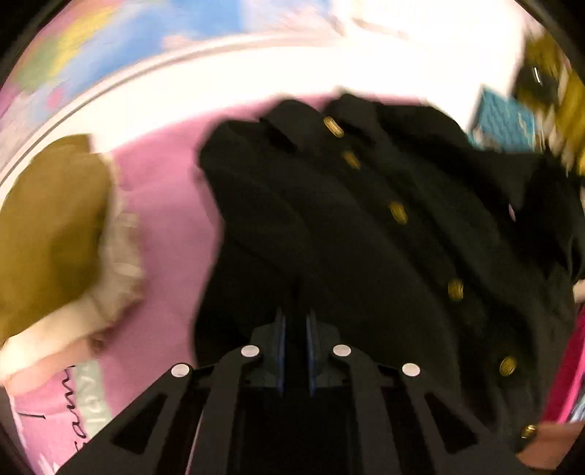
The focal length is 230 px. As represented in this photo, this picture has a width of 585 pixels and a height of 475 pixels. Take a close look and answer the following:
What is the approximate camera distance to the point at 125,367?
0.12m

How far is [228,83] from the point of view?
0.23 metres

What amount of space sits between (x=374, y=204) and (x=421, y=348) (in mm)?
113

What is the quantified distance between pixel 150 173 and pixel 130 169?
0.113 feet

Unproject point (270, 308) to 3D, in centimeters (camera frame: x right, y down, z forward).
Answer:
(-1.1, 2.9, 11.3)

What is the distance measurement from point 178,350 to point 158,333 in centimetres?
2.2

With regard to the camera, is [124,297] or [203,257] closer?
[124,297]

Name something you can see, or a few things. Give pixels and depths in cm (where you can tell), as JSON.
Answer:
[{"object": "black coat", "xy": [365, 227]}, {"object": "pink sheet", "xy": [164, 204], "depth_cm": 20.2}]

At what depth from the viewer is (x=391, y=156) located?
200 millimetres

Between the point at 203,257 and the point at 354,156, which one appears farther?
the point at 354,156

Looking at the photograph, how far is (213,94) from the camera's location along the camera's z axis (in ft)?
0.78

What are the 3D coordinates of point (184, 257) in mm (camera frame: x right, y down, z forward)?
(-87, 5, 167)

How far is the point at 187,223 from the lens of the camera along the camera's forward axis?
187 mm

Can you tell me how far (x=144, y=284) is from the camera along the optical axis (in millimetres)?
153

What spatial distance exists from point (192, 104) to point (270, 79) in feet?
0.38

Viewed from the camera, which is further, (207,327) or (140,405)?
(207,327)

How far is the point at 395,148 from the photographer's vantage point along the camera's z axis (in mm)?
212

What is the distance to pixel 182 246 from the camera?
0.17 m
